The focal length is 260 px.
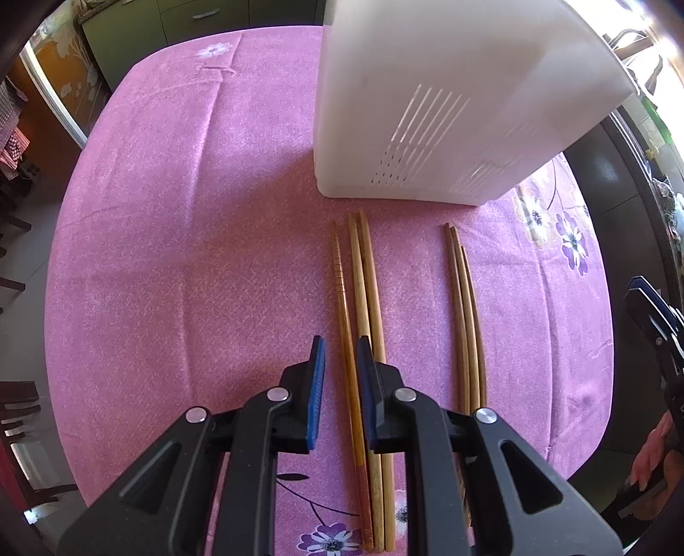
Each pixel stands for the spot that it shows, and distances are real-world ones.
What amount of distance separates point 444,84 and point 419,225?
105 millimetres

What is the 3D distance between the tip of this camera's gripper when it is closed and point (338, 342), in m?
0.01

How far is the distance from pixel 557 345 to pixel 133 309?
0.33 meters

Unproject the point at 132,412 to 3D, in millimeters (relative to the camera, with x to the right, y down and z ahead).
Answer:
(-132, 84, 112)

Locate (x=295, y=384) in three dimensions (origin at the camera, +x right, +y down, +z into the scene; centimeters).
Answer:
(-1.6, 3.7, 8.7)

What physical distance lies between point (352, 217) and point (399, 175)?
1.53 inches

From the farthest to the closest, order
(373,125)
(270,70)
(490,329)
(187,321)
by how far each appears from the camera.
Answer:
(270,70) → (490,329) → (187,321) → (373,125)

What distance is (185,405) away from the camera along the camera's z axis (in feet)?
0.40

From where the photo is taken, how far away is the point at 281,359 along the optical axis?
137mm

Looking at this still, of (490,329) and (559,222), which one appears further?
(559,222)

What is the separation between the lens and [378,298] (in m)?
0.15

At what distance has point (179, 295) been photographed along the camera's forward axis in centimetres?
13.5

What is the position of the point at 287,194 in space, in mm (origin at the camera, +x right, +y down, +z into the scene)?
(-33, -54, 159)

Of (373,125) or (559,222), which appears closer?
(373,125)

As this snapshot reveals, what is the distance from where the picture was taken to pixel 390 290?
0.15 m

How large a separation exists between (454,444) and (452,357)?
0.313 feet

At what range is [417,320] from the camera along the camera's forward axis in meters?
0.15

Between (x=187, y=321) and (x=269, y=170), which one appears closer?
(x=187, y=321)

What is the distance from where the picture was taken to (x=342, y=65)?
0.07 meters

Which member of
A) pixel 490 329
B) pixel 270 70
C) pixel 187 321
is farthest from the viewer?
pixel 270 70

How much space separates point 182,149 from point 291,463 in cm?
22.7

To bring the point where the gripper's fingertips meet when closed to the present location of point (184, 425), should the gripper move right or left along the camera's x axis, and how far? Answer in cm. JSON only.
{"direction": "left", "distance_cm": 4.6}

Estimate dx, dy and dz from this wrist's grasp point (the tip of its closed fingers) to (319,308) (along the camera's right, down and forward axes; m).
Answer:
(-0.011, -0.019, 0.016)

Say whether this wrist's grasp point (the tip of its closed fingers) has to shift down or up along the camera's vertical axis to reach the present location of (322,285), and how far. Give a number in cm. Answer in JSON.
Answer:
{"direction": "up", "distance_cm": 3.2}

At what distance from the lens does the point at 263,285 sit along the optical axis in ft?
0.47

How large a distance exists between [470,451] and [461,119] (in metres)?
0.12

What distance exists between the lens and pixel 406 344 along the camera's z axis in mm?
149
